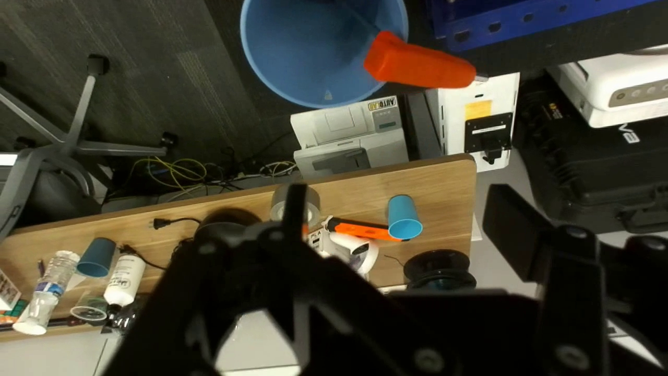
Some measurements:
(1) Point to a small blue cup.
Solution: (403, 216)
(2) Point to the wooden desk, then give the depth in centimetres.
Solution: (438, 183), 82 cm
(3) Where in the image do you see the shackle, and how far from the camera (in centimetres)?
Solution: I'd need a view that shows the shackle, and this one doesn't.
